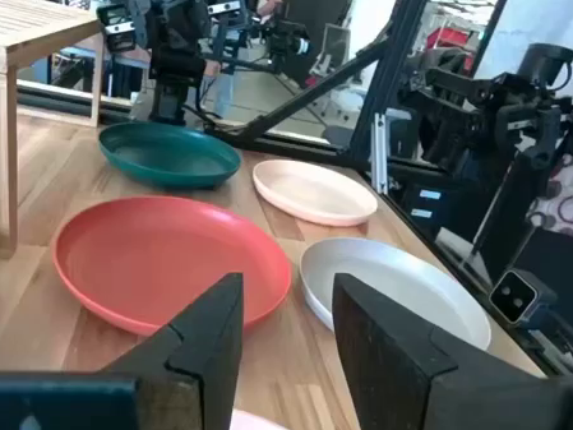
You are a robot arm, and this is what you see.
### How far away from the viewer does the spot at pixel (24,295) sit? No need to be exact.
~29cm

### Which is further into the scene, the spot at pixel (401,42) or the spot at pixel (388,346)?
the spot at pixel (401,42)

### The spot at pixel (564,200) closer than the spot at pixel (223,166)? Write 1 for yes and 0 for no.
0

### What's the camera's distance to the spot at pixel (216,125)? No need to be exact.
~77cm

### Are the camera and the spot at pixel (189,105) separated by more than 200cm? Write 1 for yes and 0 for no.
0

